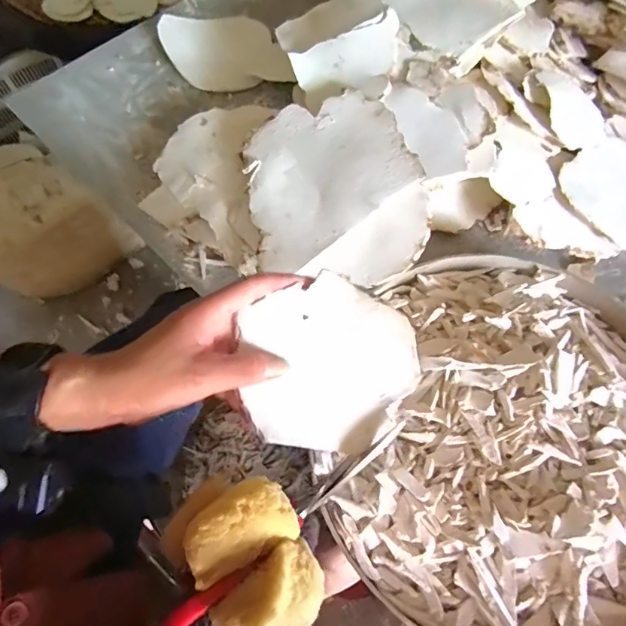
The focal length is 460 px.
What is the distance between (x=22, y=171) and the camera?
1.059 metres

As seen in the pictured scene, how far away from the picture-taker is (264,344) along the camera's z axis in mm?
314

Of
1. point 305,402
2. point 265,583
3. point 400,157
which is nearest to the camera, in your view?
point 265,583

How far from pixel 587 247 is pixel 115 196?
0.480 m

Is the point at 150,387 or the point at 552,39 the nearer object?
the point at 150,387

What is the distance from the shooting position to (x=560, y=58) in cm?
51.9

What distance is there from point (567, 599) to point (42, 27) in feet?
4.292

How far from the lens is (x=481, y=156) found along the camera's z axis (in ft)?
1.364

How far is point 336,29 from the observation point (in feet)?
1.563

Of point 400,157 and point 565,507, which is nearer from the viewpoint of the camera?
point 565,507

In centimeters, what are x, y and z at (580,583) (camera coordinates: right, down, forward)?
(17.9, 18.1, 31.0)

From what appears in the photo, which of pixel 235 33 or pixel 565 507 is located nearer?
pixel 565 507

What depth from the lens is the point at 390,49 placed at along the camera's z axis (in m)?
0.459

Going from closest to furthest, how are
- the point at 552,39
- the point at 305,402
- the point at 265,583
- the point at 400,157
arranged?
the point at 265,583 < the point at 305,402 < the point at 400,157 < the point at 552,39

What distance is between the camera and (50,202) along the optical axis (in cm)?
101.1

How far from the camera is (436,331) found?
1.302 feet

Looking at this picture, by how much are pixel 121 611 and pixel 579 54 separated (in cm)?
71.2

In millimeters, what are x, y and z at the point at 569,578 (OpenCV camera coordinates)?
(174, 179, 314)

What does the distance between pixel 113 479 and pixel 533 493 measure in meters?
0.338

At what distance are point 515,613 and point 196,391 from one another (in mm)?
258

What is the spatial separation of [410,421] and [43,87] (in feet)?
1.858

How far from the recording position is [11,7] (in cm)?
101.3

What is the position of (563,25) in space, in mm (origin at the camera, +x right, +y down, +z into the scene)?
(296, -339, 543)
